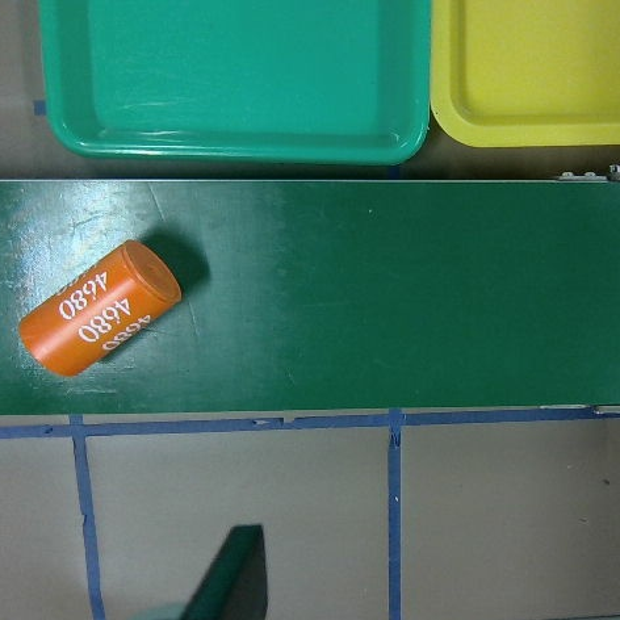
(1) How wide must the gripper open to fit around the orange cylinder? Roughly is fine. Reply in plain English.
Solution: For the orange cylinder, the width is 4 cm.
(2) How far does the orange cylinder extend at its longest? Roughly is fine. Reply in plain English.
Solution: Judging from the image, the orange cylinder is about 9 cm long.
